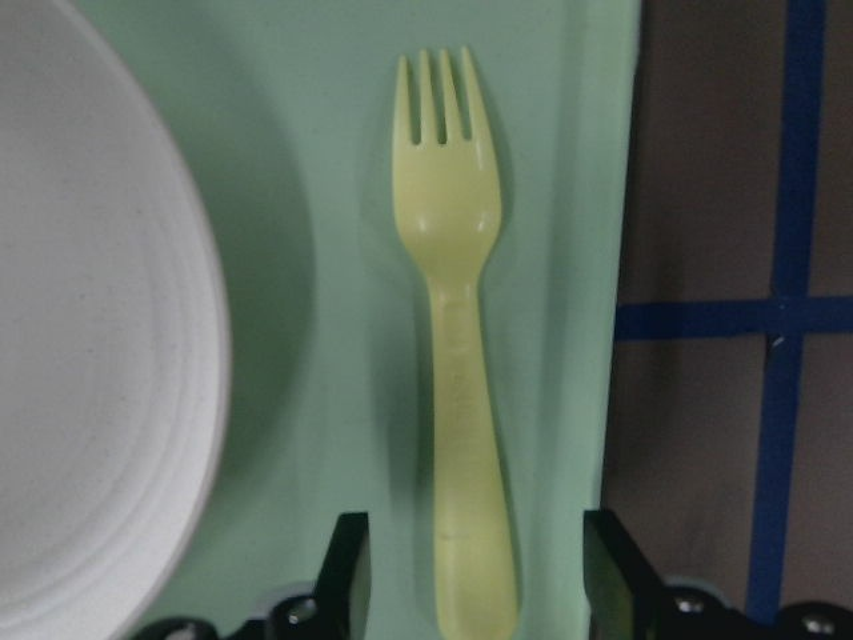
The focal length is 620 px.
**At what distance from the camera does the plate seen at (x=113, y=320) appear?**
6.3 in

**At what distance from the camera does the fork seen at (x=445, y=174) appear?**
6.2 in

**Based on this wrist cam shot, is the plate seen at (x=113, y=320) left of where the TCP is now?**
yes

**Work out how far left or right the fork seen at (x=445, y=174) is from the claw.**
left by 0.3 in

**In the robot's wrist image, does the tool tip move up or down to aim at the fork seen at (x=445, y=174)?**
up

